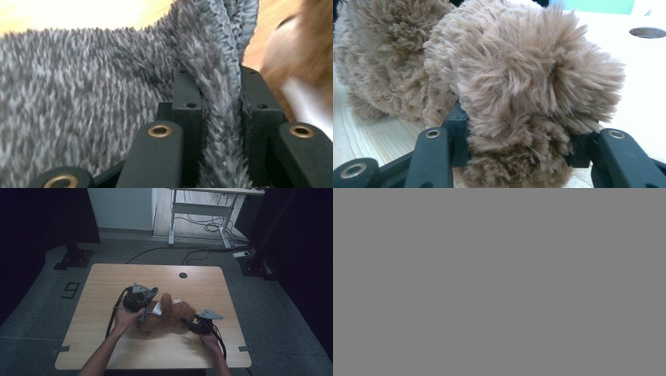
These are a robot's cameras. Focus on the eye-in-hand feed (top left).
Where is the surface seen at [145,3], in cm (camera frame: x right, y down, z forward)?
(-2.6, -11.6, 36.3)

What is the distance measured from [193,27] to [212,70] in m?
0.02

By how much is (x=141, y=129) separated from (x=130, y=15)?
11.58 inches

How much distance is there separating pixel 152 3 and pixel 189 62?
0.28m

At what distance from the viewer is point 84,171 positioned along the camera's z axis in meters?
0.07

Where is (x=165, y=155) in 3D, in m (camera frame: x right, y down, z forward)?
(0.000, 0.015, 0.068)

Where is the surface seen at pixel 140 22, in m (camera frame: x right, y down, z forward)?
(-0.030, -0.086, 0.343)

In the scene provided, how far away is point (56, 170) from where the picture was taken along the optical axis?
68 millimetres

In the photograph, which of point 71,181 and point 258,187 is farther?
point 258,187

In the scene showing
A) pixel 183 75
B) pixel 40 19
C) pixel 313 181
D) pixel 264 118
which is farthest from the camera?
pixel 40 19

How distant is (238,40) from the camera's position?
110 mm

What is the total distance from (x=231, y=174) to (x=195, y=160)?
0.039ft

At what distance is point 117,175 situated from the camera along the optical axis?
76 mm

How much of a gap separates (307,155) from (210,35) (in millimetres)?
52

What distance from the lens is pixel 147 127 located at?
8.0cm

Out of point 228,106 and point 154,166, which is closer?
point 154,166

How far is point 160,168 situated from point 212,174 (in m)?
0.03

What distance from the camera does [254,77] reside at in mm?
103

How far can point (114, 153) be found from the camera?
13.0 cm

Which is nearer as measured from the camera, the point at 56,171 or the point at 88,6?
the point at 56,171

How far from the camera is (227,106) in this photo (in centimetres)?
9.1

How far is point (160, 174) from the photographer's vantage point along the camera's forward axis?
6.1cm

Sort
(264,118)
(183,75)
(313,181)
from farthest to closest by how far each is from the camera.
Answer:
(183,75) → (264,118) → (313,181)
